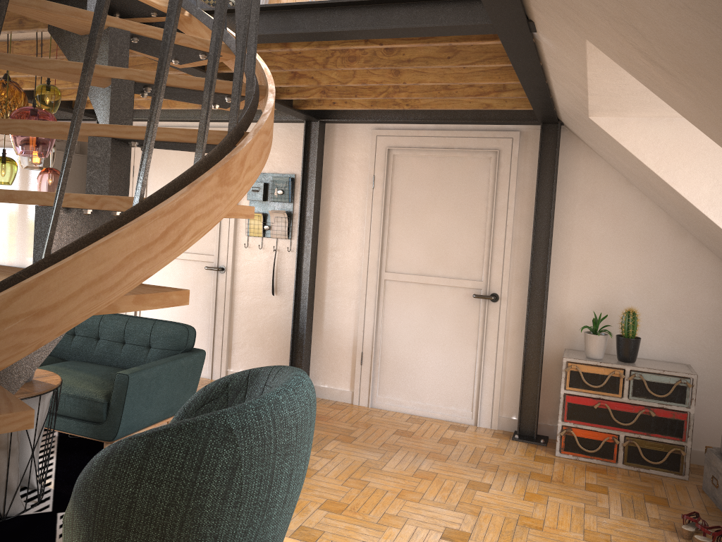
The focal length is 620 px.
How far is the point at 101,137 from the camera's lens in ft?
6.49

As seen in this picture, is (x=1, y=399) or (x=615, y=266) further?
(x=615, y=266)

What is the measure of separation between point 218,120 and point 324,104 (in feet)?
4.17

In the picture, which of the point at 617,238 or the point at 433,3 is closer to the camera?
the point at 433,3

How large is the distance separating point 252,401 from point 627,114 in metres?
2.46

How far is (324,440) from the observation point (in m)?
4.37

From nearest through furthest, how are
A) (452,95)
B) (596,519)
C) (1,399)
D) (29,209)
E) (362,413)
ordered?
(1,399) < (596,519) < (452,95) < (362,413) < (29,209)

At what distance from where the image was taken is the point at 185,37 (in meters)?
2.53

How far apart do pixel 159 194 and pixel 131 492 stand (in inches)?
38.5

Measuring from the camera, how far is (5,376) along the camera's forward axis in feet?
5.51

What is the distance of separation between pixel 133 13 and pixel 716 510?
415 cm

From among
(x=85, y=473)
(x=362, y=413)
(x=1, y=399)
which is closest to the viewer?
(x=1, y=399)

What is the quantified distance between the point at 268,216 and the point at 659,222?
3.13 m

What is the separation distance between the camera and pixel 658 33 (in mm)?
1506

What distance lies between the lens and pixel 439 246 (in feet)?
16.4

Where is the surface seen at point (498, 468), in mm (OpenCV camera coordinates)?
(894, 1454, 4050)

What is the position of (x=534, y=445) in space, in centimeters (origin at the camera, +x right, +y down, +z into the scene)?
(126, 146, 454)

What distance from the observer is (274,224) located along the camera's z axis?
548 centimetres

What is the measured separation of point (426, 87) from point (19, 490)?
127 inches

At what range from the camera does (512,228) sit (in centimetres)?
479

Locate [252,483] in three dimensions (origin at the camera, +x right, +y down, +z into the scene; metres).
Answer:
(-0.35, 0.76, 1.98)

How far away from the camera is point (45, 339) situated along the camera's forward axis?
1.27m

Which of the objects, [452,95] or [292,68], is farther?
[452,95]
